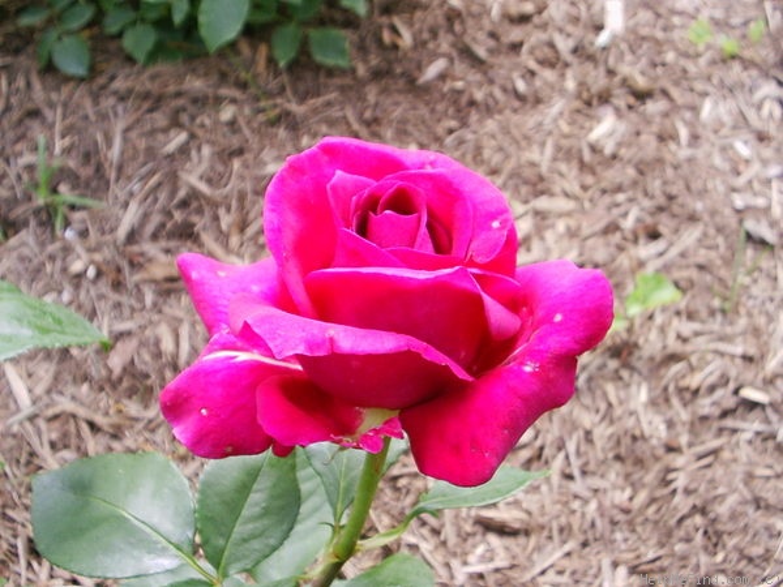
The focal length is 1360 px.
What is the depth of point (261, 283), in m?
0.334
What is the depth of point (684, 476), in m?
0.550
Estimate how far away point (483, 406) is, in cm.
30.4
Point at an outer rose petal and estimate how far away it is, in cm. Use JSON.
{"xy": [351, 356], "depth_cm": 29.8}
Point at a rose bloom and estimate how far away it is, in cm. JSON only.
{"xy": [384, 318], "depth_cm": 30.0}
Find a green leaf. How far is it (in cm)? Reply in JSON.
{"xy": [114, 515], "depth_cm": 38.1}
